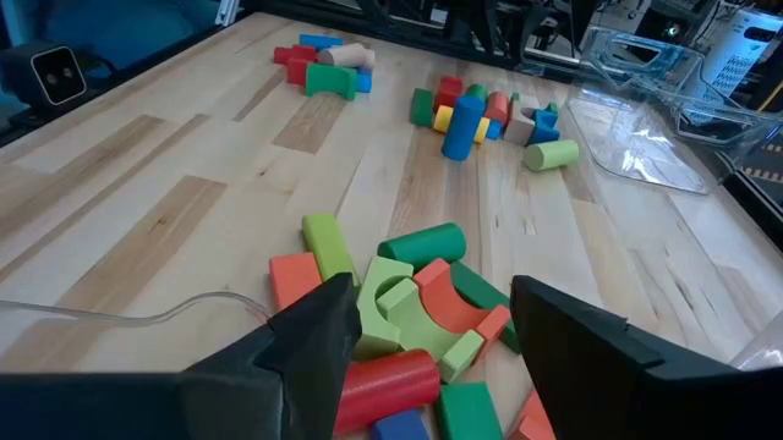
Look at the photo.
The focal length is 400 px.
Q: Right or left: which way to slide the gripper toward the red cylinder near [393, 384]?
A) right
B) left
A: B
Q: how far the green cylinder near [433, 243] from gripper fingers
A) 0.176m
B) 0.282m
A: A
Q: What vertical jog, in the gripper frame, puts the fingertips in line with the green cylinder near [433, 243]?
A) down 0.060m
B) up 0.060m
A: A
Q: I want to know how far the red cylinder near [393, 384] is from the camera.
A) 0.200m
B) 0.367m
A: A
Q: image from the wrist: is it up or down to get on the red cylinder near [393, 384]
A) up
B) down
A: B
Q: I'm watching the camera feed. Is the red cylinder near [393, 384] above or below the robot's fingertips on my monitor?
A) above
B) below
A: B
